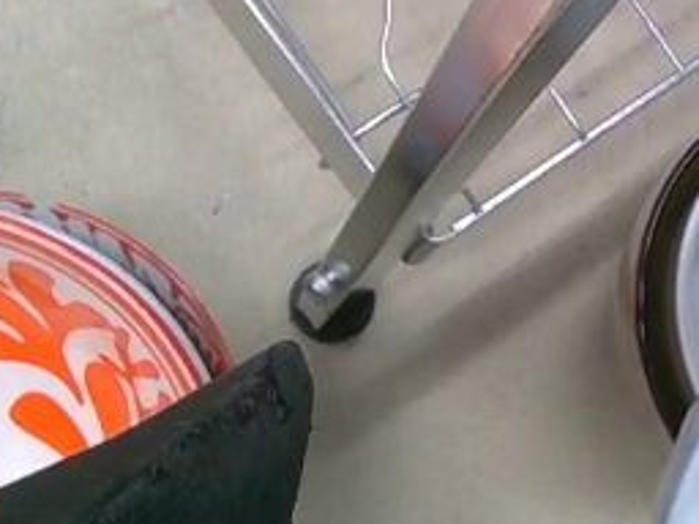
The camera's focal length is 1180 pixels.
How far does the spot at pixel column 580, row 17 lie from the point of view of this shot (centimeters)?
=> about 13.2 cm
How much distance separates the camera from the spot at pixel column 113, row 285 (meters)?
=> about 0.224 m
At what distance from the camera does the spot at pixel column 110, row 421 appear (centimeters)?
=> about 25.6 cm
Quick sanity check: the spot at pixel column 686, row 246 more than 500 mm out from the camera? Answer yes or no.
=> no
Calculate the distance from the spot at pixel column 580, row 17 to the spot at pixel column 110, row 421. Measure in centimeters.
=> about 15.4 cm
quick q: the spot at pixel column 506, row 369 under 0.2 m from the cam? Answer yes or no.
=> no
